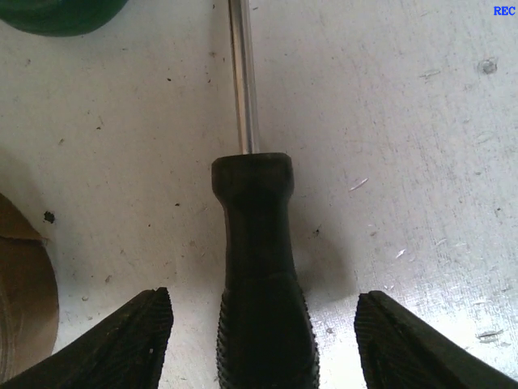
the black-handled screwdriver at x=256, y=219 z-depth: 83mm
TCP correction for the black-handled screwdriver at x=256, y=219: left by 3mm, up by 31mm
